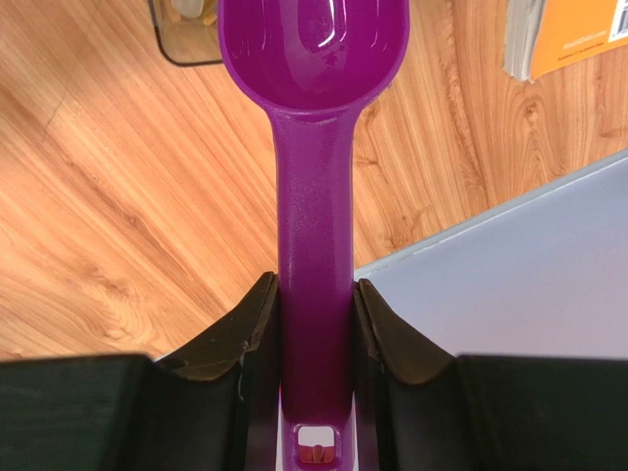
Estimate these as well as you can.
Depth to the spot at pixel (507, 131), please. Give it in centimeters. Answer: 31.8 cm
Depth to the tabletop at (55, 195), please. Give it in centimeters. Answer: 27.7 cm
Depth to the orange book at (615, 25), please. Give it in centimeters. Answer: 26.0 cm
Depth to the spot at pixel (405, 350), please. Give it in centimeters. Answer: 8.0 cm
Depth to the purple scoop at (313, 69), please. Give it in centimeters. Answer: 11.3 cm
